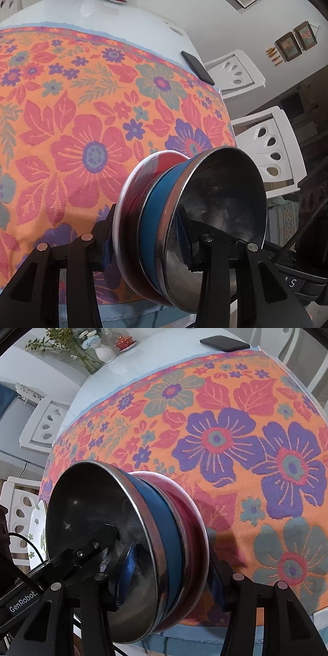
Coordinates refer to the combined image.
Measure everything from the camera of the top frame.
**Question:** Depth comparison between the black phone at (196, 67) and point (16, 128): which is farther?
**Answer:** the black phone at (196, 67)

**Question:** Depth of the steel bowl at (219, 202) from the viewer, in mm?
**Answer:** about 141 millimetres

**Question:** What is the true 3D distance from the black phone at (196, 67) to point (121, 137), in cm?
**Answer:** about 40.5 centimetres

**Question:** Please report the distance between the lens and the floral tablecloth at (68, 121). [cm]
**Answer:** about 15.5 centimetres

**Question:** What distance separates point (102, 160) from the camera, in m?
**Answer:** about 0.165 metres

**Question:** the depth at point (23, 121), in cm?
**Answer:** about 11.9 centimetres

